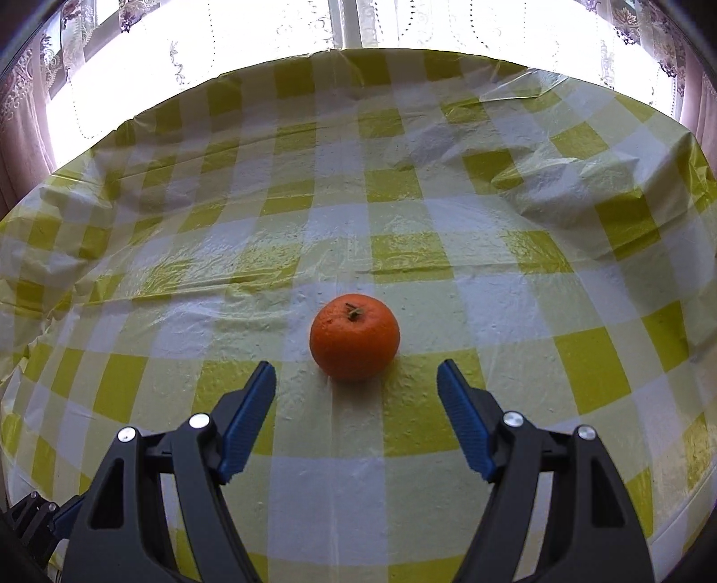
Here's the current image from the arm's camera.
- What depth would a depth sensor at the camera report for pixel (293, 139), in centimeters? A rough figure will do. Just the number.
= 32
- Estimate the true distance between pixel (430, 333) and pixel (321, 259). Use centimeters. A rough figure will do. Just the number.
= 10
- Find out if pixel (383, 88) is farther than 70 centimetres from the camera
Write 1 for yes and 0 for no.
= 0
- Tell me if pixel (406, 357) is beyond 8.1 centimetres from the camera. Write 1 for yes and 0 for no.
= 1
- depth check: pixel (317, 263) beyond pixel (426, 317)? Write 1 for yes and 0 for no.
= 1
